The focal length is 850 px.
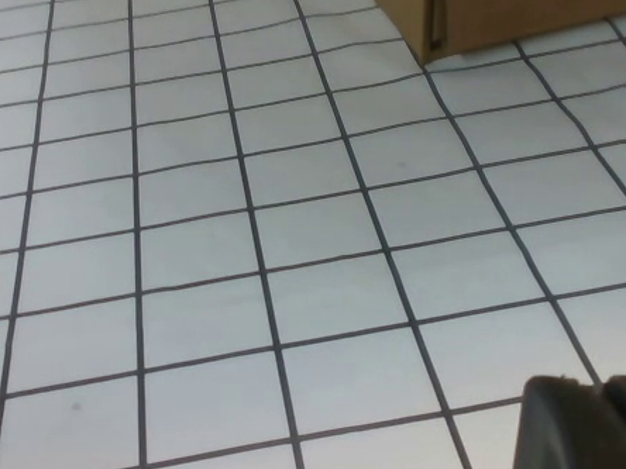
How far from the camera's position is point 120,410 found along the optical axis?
0.277 m

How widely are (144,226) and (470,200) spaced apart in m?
0.132

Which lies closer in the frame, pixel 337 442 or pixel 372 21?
pixel 337 442

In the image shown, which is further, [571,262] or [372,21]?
[372,21]

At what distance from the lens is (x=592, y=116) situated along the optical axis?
38.2 centimetres

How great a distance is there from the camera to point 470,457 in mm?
255

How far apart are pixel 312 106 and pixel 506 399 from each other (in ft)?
0.616

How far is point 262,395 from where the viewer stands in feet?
0.911

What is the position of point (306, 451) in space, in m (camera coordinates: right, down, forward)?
(-0.002, 0.066, 0.260)

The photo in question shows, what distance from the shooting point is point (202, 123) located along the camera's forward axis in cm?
40.5

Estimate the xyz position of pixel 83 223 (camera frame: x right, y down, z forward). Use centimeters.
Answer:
(-9.6, -0.5, 35.4)

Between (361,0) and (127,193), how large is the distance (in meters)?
0.195

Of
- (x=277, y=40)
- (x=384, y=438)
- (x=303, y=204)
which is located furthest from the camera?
(x=277, y=40)

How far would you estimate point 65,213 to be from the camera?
360mm

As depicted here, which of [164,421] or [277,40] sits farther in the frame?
[277,40]

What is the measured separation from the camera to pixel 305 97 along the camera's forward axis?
41.4 centimetres

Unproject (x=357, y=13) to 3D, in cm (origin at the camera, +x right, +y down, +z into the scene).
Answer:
(2.4, -12.1, 47.5)

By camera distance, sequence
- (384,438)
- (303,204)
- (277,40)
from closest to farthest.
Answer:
1. (384,438)
2. (303,204)
3. (277,40)

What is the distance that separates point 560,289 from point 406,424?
8.0 centimetres

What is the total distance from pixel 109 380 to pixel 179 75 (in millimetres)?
203

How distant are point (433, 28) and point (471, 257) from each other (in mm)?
146

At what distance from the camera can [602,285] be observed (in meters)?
0.305

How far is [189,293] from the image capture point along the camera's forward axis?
0.316 metres
